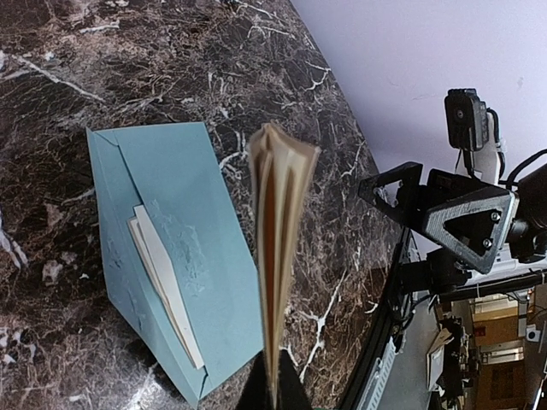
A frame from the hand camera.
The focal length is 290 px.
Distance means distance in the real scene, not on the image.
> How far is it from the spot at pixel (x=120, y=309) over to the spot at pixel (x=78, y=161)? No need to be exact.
Close to 11 centimeters.
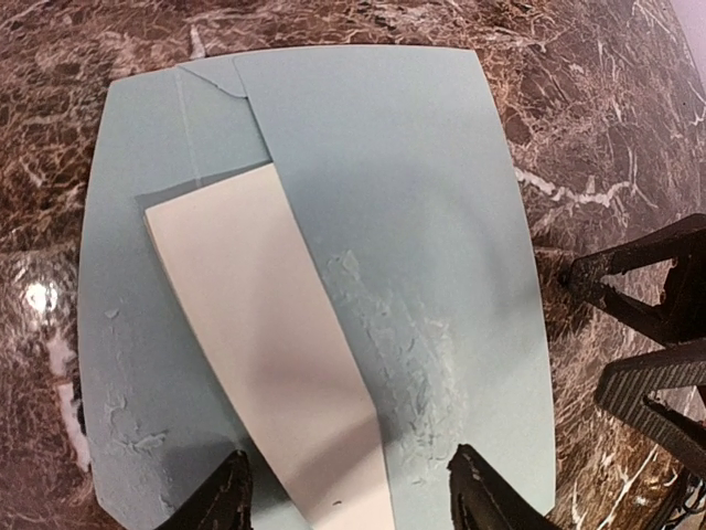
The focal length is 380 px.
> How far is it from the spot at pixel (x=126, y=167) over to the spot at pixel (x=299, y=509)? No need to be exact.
Close to 11 centimeters.
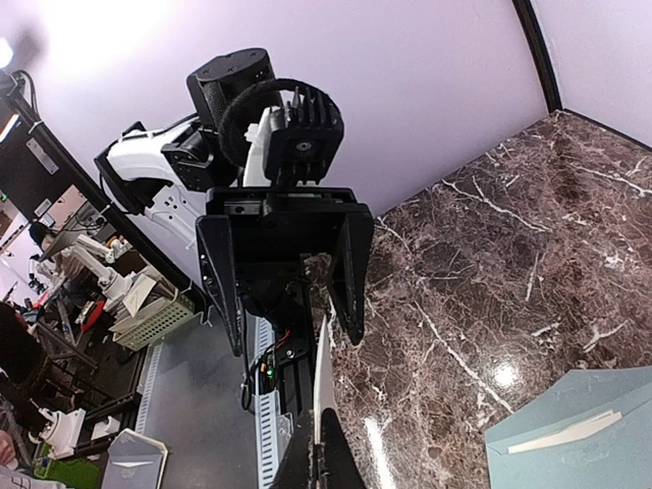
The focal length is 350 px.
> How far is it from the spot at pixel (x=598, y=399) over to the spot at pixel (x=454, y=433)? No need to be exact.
Close to 17 centimeters.
